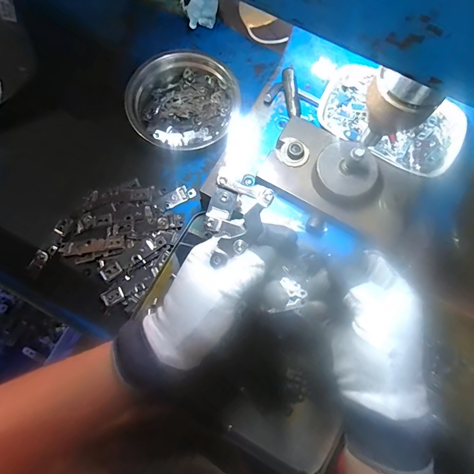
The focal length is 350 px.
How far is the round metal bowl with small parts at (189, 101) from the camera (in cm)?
48.1
